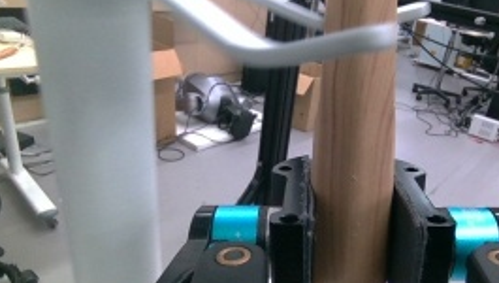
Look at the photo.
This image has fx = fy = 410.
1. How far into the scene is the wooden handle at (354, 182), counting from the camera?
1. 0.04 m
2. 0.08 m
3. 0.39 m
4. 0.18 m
2. 0.08 m
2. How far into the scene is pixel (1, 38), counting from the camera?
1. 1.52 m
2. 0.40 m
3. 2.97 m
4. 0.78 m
1. 1.52 m
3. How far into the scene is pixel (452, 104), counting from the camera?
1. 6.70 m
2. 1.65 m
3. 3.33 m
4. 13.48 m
3. 3.33 m
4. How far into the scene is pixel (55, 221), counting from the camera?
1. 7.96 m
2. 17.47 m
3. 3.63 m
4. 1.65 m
4. 1.65 m
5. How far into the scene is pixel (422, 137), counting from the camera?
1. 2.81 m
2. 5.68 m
1. 2.81 m
